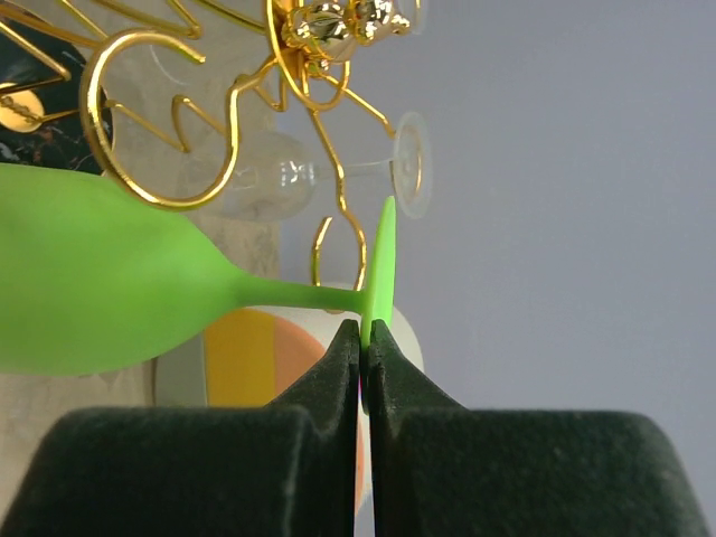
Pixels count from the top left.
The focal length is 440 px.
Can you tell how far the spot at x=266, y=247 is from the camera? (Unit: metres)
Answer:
Roughly 0.628 metres.
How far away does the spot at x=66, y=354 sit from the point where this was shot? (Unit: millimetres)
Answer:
Roughly 147 millimetres.
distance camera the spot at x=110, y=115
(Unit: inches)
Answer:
15.5 inches from the camera.
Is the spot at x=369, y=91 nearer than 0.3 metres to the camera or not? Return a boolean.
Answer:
False
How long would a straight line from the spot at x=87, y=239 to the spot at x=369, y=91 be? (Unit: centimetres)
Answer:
~50.9 centimetres
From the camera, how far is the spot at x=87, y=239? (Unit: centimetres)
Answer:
Roughly 13.8 centimetres from the viewpoint.
